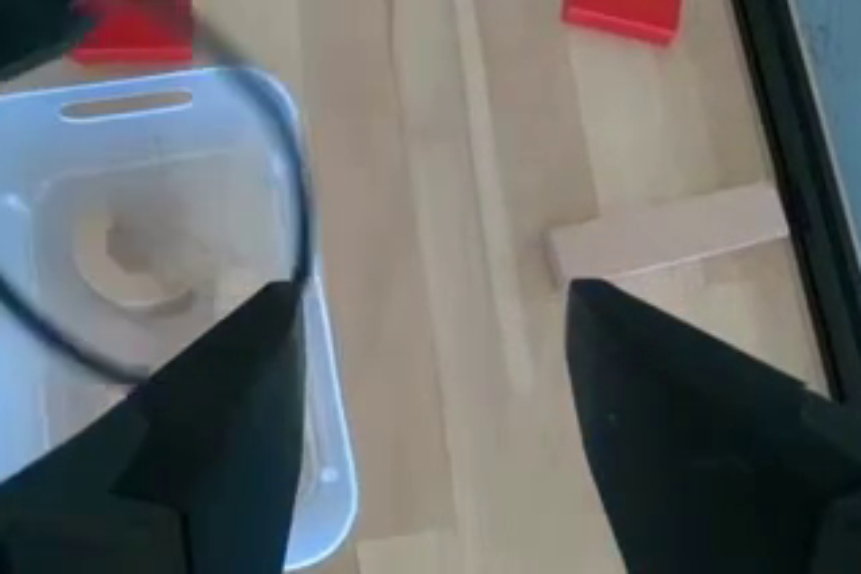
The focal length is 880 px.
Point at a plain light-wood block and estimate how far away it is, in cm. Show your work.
Location: (680, 231)
Edge pixels: (550, 261), (780, 208)
Size in the image = √((780 − 550)² + (261 − 208)²) = 236 px
Actual size ≈ 12.3 cm
Depth = focal length × actual size ÷ size in the image = 880 × 12.3 ÷ 236 = 45.9 cm
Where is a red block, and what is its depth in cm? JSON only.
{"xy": [621, 1], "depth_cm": 47.0}
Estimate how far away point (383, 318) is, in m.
0.42
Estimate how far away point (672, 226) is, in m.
0.44
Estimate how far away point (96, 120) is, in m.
0.39
